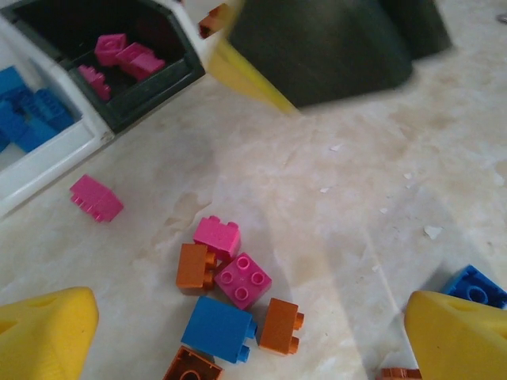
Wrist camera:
Q: Side offset from my fingertips to the orange-brown brick at (198, 263)?
A: Left 3.8 cm
Q: I'm aiming for the orange brick at (283, 320): left or right from here?
A: Right
Q: How far left or right should I steer the arm to line up with the magenta brick at (242, 280)?
A: Left 0.6 cm
Q: Vertically, in the tool's frame, how far is it from the tool tip's line to the orange brick at (283, 320)?
A: Down 9.3 cm
Q: Estimate how much forward motion is left before the fingertips draw even with the magenta brick at (242, 280).
A: 10.9 cm
